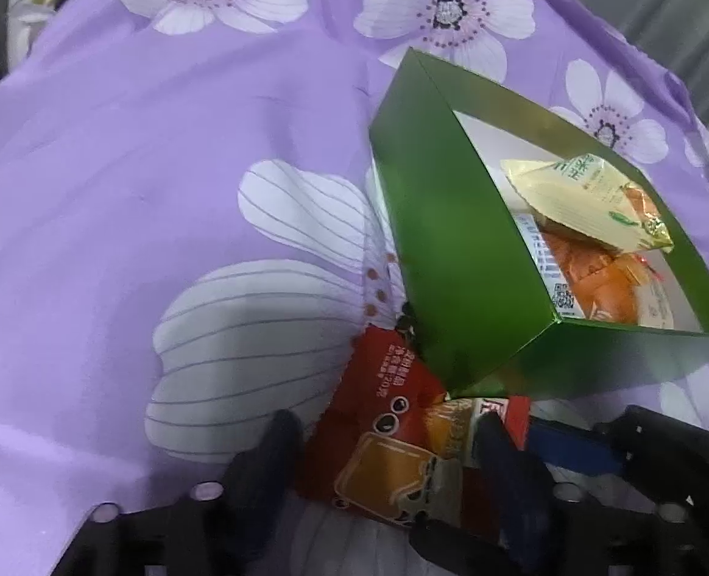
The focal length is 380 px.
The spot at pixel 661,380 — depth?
About 7.7 inches.
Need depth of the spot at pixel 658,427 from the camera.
It's roughly 4.4 inches from the lens.
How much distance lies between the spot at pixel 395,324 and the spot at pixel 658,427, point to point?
Best guess: 4.9 inches.
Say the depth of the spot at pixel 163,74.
About 8.1 inches from the camera.
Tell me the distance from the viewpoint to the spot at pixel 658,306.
7.9 inches from the camera.
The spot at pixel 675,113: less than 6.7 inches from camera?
no
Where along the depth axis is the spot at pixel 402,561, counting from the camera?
3.8 inches from the camera.
